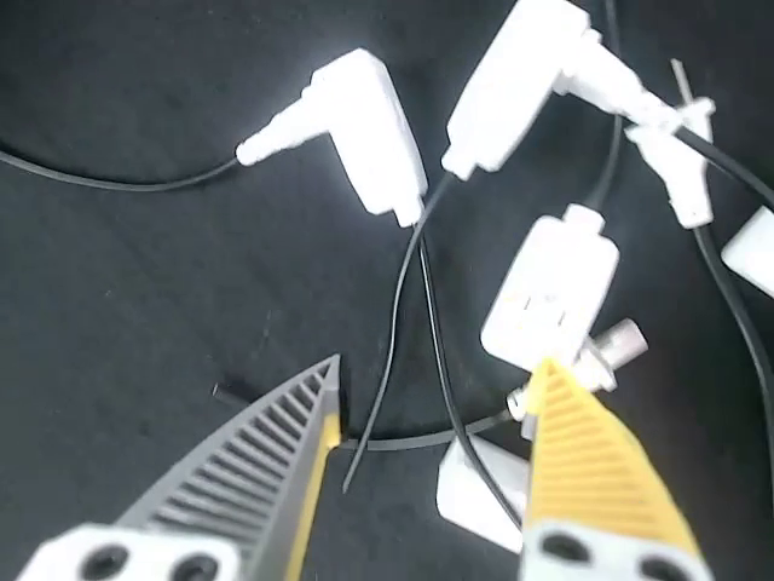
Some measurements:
| the plug at (554, 287) actual length | 2.2 inches. |
| width (the plug at (554, 287)) | 1.2 inches. |
